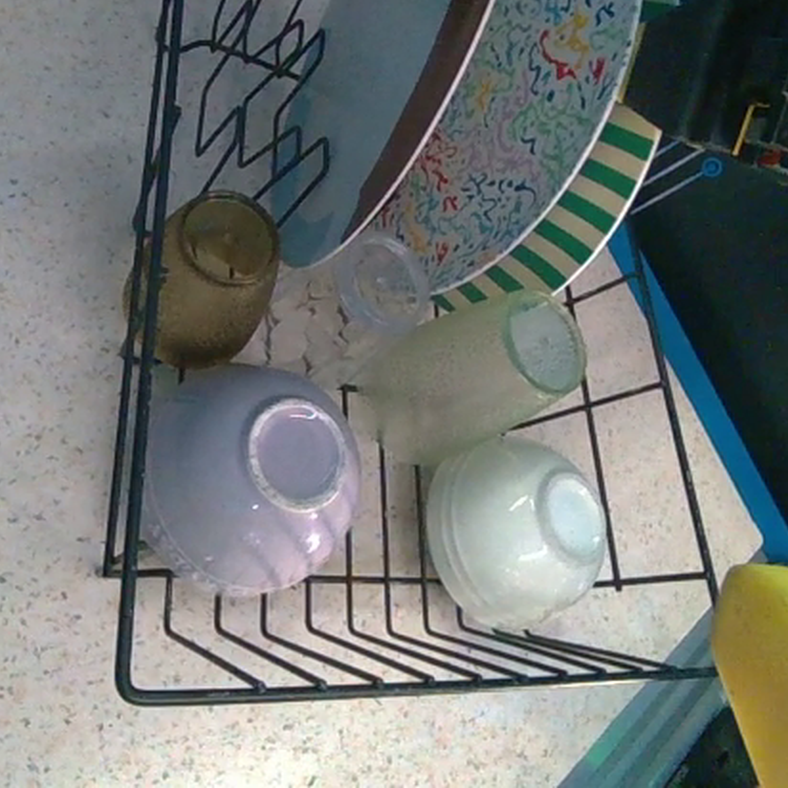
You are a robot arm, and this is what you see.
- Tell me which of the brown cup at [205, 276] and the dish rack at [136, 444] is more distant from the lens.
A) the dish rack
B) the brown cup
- B) the brown cup
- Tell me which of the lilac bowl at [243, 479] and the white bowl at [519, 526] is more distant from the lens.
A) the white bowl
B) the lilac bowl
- A) the white bowl
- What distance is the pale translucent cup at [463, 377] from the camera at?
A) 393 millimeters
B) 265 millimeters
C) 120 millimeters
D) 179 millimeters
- A) 393 millimeters
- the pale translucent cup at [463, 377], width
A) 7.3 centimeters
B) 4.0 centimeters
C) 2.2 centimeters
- A) 7.3 centimeters
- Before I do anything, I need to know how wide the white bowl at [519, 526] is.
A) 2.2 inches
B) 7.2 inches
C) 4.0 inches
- C) 4.0 inches
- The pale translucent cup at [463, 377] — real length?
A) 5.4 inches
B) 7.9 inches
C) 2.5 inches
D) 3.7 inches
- A) 5.4 inches
